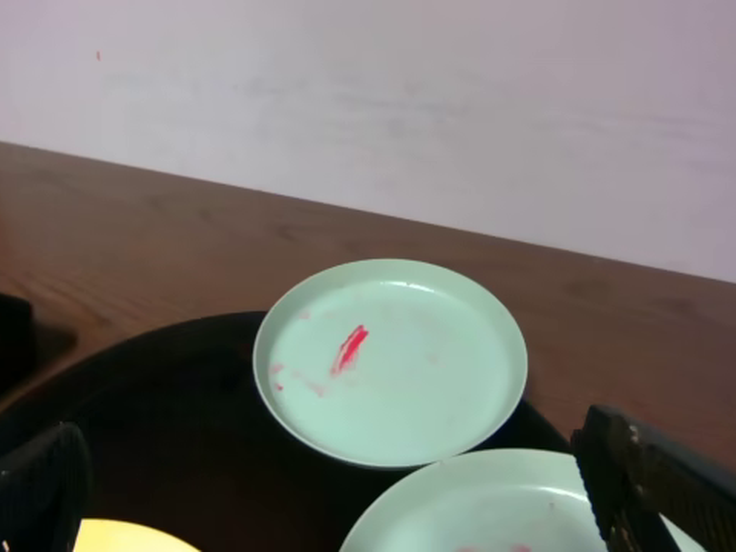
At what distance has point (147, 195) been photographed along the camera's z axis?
659 mm

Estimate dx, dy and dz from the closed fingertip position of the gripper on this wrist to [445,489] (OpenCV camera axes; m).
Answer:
(0.051, 0.081, 0.178)

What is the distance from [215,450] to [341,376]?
9.5cm

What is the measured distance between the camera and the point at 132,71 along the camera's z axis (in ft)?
2.24

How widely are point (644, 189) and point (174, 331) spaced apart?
1.580 ft

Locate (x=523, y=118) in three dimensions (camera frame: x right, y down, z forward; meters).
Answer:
(0.164, -0.167, 0.546)

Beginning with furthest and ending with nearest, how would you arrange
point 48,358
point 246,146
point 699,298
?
point 246,146 > point 699,298 > point 48,358

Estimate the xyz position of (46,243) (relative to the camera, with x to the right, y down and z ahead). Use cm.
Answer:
(-35.9, -3.7, 52.1)

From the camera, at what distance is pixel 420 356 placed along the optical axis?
35.8 cm

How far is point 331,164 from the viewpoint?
2.102ft

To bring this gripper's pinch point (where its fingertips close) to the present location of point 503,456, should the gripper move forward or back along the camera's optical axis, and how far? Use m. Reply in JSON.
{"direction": "forward", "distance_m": 0.187}

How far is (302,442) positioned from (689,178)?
46.0cm

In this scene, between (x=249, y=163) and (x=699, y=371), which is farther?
(x=249, y=163)

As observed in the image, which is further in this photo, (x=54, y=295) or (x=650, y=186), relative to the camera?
(x=650, y=186)

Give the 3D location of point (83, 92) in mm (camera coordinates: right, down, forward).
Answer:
(-442, -286, 729)

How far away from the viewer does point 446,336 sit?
37.0 cm

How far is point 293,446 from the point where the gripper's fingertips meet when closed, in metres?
0.23

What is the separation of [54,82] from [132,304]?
537 millimetres

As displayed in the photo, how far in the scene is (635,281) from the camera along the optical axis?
53.6 centimetres

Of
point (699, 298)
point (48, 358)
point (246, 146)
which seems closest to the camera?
point (48, 358)

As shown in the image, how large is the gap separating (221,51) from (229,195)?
0.19m

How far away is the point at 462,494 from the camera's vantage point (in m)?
0.27

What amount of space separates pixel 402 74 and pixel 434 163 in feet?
0.35

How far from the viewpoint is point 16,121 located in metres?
0.81

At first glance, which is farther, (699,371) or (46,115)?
(46,115)

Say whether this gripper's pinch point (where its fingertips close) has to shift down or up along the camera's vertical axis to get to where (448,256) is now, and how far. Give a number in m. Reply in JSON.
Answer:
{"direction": "up", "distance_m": 0.055}

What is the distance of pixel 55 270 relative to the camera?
471 mm
